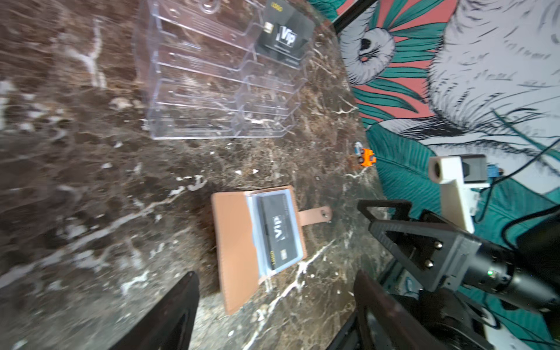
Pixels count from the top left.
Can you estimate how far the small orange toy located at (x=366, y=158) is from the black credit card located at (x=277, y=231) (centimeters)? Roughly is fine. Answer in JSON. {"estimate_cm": 36}
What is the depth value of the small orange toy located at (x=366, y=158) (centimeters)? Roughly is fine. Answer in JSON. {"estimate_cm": 52}
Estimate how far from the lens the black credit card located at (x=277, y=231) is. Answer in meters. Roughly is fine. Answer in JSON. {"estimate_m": 0.27}
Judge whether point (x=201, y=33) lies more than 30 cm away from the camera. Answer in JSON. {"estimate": false}
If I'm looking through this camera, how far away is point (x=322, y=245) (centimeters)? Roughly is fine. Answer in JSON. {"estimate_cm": 34}
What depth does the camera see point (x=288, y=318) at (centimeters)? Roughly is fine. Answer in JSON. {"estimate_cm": 26}
